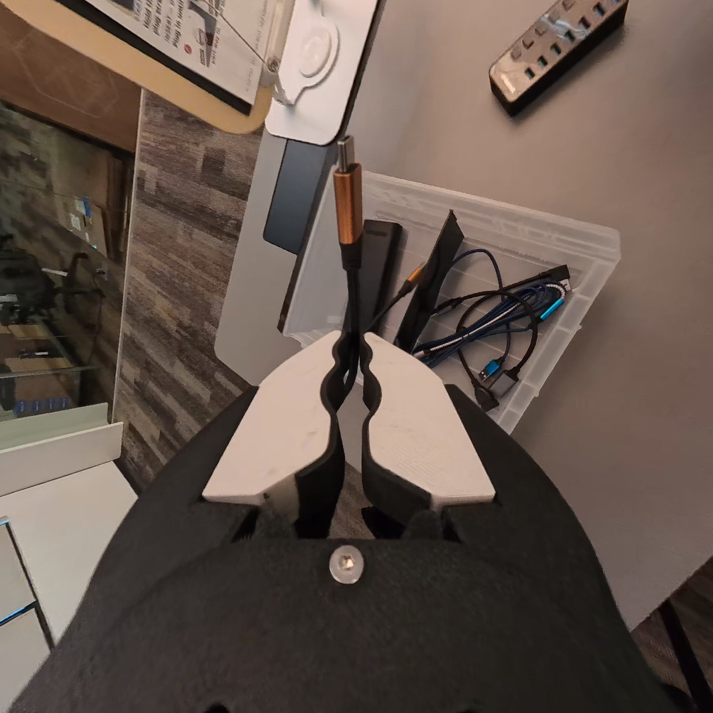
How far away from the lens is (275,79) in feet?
1.095

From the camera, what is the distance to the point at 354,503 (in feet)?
4.559

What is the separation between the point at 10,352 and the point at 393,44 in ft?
13.024

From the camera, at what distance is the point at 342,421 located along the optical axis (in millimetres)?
491

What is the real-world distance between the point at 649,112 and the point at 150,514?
1.497 ft

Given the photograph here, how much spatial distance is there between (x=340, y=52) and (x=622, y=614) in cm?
78.1

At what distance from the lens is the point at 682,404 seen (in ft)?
0.923

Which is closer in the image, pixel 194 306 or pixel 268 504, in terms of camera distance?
pixel 268 504

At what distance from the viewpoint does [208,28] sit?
0.294 meters

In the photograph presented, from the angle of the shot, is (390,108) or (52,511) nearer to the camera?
(390,108)

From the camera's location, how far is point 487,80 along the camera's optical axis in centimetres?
34.0

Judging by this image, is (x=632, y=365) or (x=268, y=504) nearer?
(x=268, y=504)

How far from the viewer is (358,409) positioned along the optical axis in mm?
472

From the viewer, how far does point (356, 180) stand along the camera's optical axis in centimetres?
9.6

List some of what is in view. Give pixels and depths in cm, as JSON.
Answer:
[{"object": "bin", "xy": [532, 239], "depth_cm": 28.3}]

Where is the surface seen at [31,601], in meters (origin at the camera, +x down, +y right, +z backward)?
(1.491, -1.977, -1.819)

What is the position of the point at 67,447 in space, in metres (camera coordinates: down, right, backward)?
(0.741, -2.354, -2.432)

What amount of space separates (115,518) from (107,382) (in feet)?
3.983
